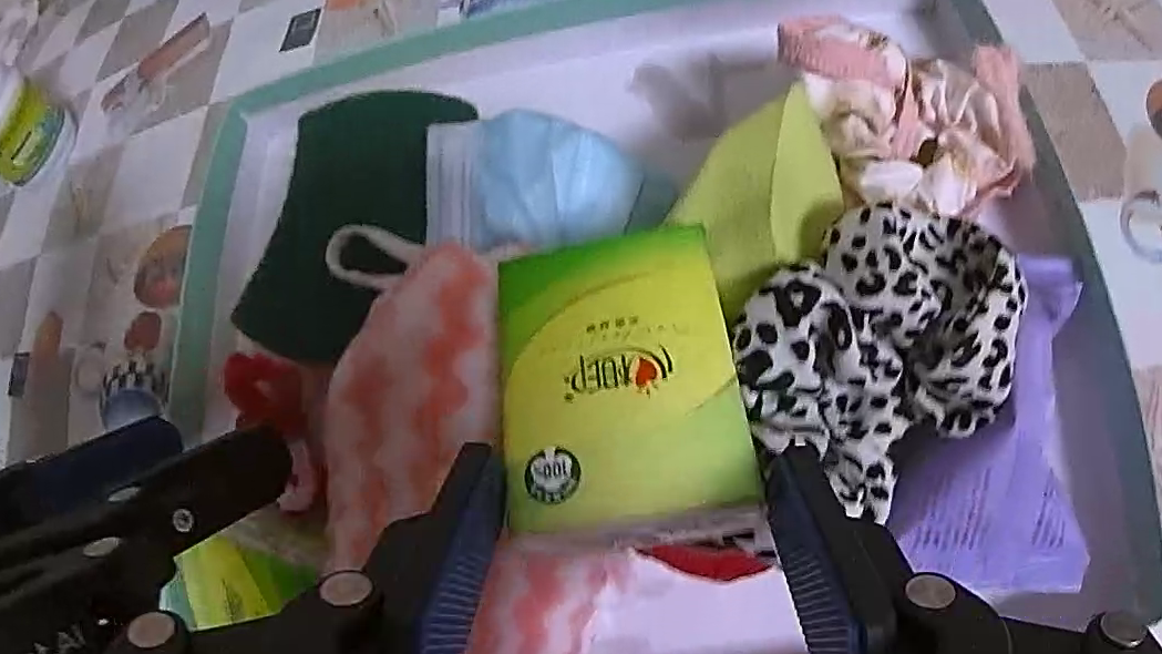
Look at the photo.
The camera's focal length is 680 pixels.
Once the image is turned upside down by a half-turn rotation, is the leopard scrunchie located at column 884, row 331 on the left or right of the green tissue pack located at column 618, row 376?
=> left
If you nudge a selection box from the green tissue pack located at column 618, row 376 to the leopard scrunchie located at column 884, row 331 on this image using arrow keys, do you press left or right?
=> right
